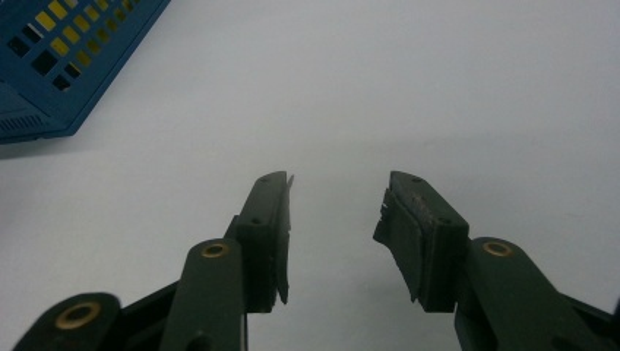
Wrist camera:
more remote of the rack at (51, 66) and the spot at (91, 242) ... The rack at (51, 66).
the rack at (51, 66) / the spot at (398, 272) distance ... 12 inches.
point-to-point distance the spot at (91, 242)–the spot at (535, 157) ... 10 inches.
